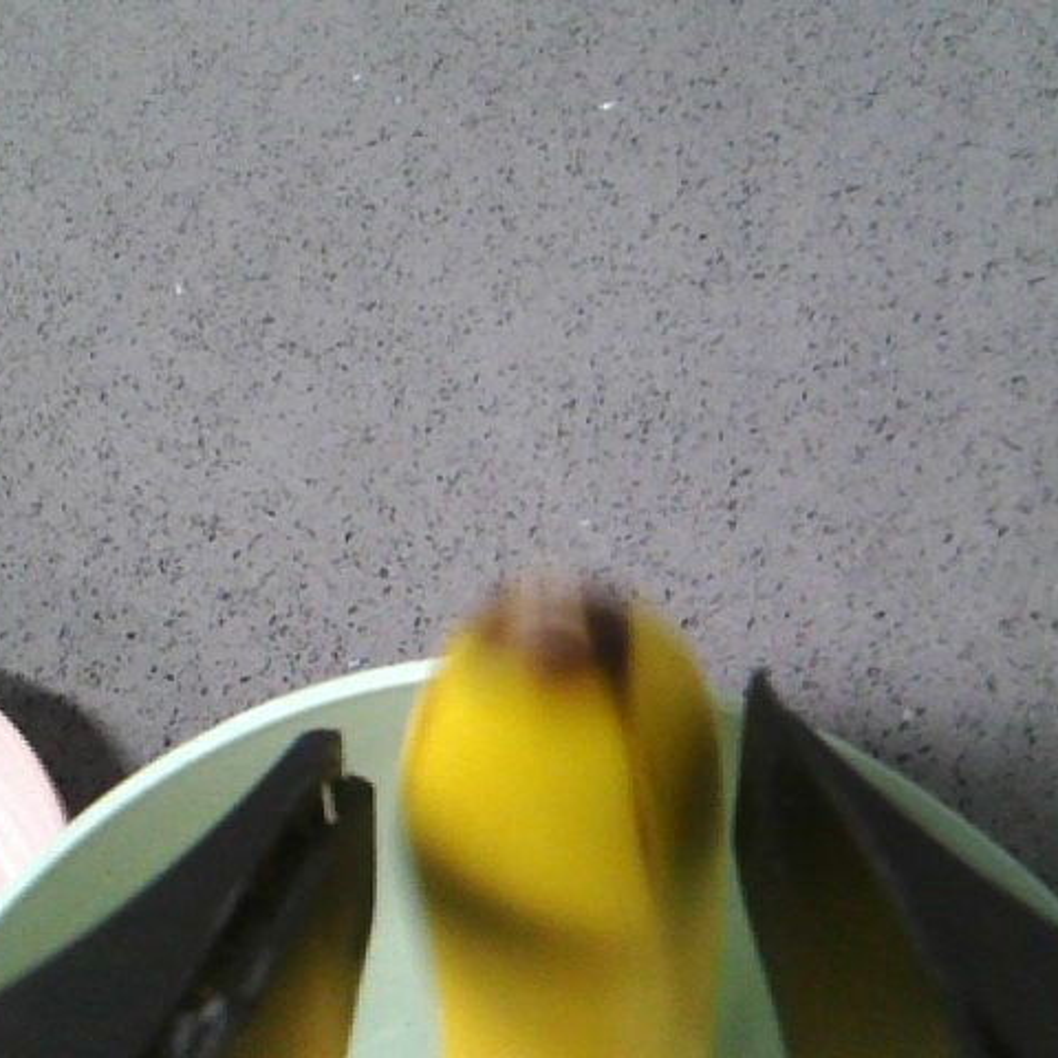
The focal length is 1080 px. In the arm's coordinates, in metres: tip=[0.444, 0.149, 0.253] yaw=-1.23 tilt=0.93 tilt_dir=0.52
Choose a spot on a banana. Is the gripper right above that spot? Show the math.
Banana: at (560, 759)
Where the gripper would land: (554, 801)
Offset right in the picture ≈ 0.004 m
Offset up in the picture ≈ 0.000 m
Picture right, in the arm's axes = (cos(yaw), sin(yaw)) = (cos(-1.23), sin(-1.23)) = (0.334, -0.942)
Picture up, in the arm's axes = (-sin(yaw), cos(yaw)) = (0.942, 0.334)
Move = offset right × picture right + offset up × picture up = 0.004 × (0.334, -0.942) + 0.000 × (0.942, 0.334) = (0.001, -0.004) m
New position = tip + move = (0.444, 0.149) + (0.001, -0.004) = (0.445, 0.145) m
Length of the move = √(0.001² + (-0.004)²) = 0.004 m
Lined up (within 0.02 m)? 0.004 < 0.02, so yes
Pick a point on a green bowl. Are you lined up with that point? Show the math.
Green bowl: at (148, 821)
Where the gripper would land: (554, 801)
Offset right in the picture ≈ -0.074 m
Offset up in the picture ≈ 0.015 m
Picture right, in the arm's axes = (cos(yaw), sin(yaw)) = (cos(-1.23), sin(-1.23)) = (0.334, -0.942)
Picture up, in the arm's axes = (-sin(yaw), cos(yaw)) = (0.942, 0.334)
Move = offset right × picture right + offset up × picture up = -0.074 × (0.334, -0.942) + 0.015 × (0.942, 0.334) = (-0.011, 0.075) m
New position = tip + move = (0.444, 0.149) + (-0.011, 0.075) = (0.433, 0.224) m
Length of the move = √((-0.011)² + 0.075²) = 0.076 m
Lined up (within 0.02 m)? 0.076 ≥ 0.02, so no
